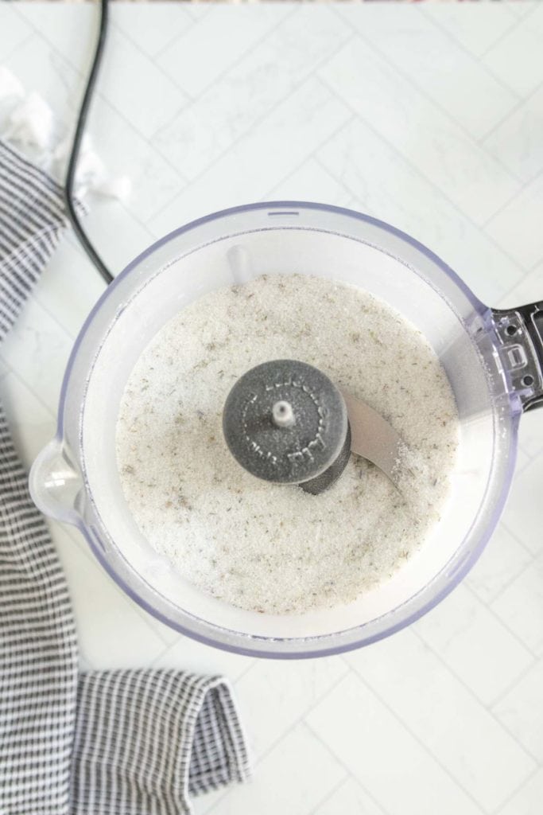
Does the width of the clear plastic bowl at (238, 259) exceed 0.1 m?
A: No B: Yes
B
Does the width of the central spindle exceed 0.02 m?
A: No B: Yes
B
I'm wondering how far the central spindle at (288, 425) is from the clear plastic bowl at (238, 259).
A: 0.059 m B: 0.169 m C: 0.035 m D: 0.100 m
D
